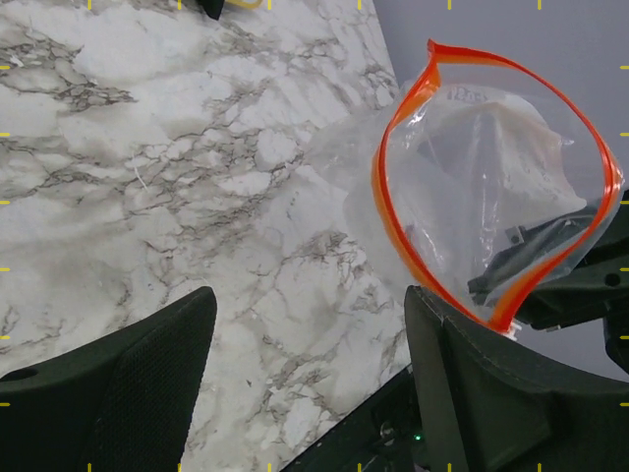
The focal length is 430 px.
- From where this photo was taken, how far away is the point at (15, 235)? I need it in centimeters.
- 30.1 cm
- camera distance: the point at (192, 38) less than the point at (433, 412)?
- no
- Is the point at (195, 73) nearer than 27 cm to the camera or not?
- no
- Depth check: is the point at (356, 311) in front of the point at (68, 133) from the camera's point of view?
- no
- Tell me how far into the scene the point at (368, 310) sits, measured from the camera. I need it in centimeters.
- 57.7 cm
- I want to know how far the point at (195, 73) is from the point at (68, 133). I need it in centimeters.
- 15.9 cm
